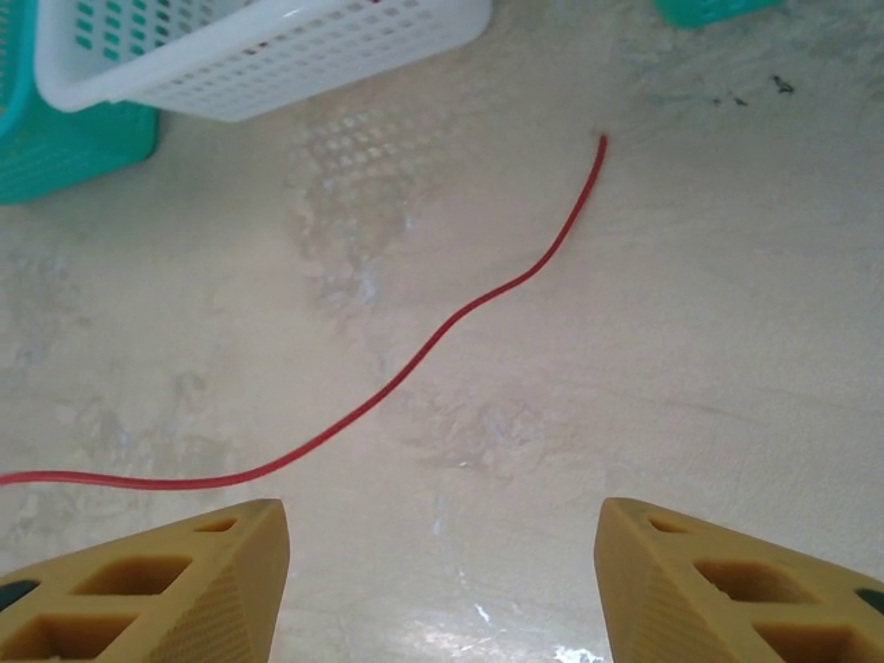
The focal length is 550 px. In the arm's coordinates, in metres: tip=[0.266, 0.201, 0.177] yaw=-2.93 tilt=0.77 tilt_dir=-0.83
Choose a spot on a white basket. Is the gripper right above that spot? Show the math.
White basket: at (148, 58)
Where the gripper would land: (608, 463)
Offset right in the image: about -0.176 m
Offset up in the image: about 0.183 m
Image right, in the arm's axes = (cos(yaw), sin(yaw)) = (cos(-2.93), sin(-2.93)) = (-0.978, -0.210)
Image up, in the arm's axes = (-sin(yaw), cos(yaw)) = (0.210, -0.978)
Move = offset right * image right + offset up * image up = -0.176 * (-0.978, -0.210) + 0.183 * (0.210, -0.978) = (0.211, -0.142) m
New position = tip + move = (0.266, 0.201) + (0.211, -0.142) = (0.477, 0.059) m
Distance to move = sqrt(0.211^2 + (-0.142)^2) = 0.254 m
Lined up (within 0.02 m)? 0.254 >= 0.02, so no
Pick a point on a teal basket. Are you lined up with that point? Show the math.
Teal basket: at (53, 151)
Where the gripper would land: (608, 463)
Offset right in the image: about -0.333 m
Offset up in the image: about 0.194 m
Image right, in the arm's axes = (cos(yaw), sin(yaw)) = (cos(-2.93), sin(-2.93)) = (-0.978, -0.210)
Image up, in the arm's axes = (-sin(yaw), cos(yaw)) = (0.210, -0.978)
Move = offset right * image right + offset up * image up = -0.333 * (-0.978, -0.210) + 0.194 * (0.210, -0.978) = (0.366, -0.120) m
New position = tip + move = (0.266, 0.201) + (0.366, -0.120) = (0.632, 0.081) m
Distance to move = sqrt(0.366^2 + (-0.120)^2) = 0.385 m
Lined up (within 0.02 m)? 0.385 >= 0.02, so no
